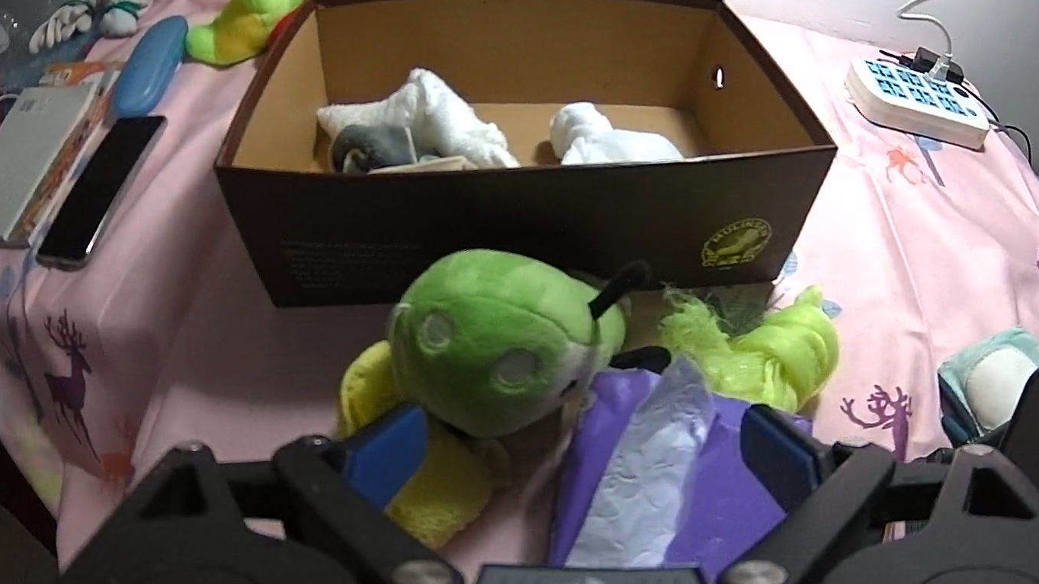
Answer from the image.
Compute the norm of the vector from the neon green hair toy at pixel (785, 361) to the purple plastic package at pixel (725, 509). ~101 millimetres
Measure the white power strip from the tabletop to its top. ~33 millimetres
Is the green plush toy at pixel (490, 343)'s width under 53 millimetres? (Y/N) N
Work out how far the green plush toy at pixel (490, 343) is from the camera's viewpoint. ~201 millimetres
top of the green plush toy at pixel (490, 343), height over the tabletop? ~107 millimetres
